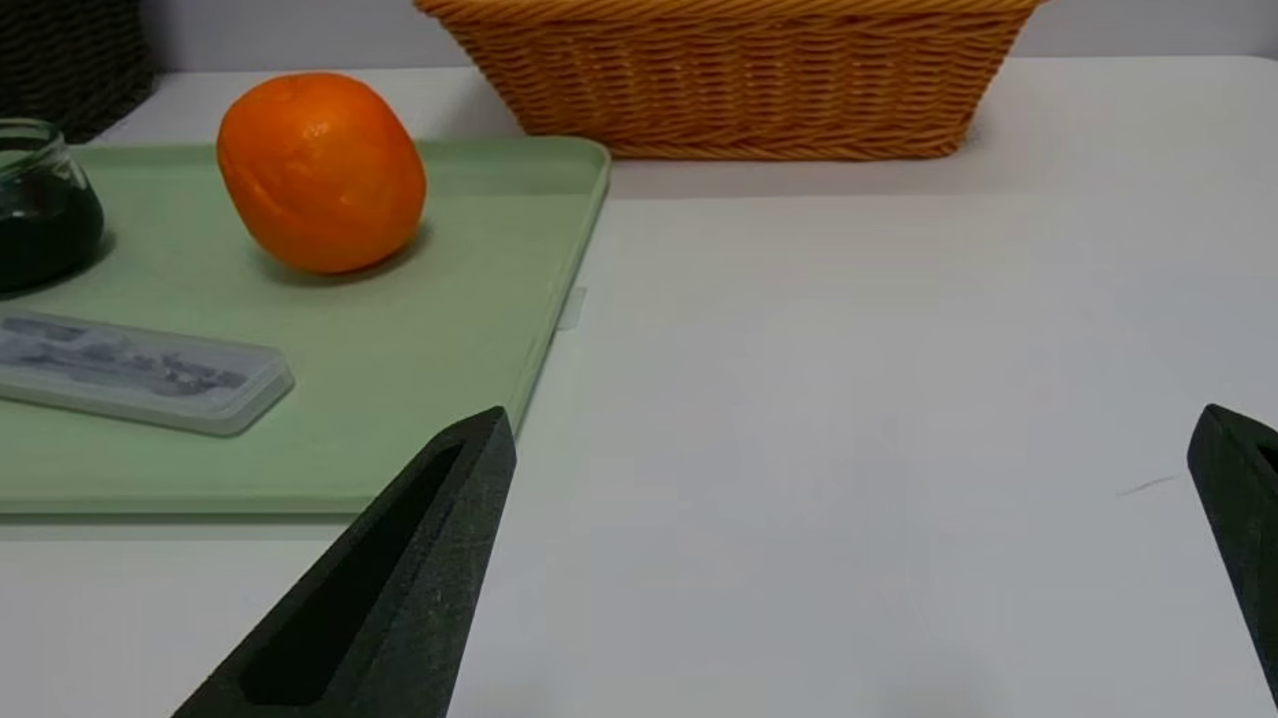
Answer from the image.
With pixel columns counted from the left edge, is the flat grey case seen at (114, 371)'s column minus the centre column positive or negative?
negative

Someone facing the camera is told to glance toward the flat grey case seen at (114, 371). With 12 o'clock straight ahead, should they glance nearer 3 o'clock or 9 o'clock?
3 o'clock

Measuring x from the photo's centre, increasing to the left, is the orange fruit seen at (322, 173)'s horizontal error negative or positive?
positive

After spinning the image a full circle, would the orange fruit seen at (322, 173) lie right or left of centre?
left

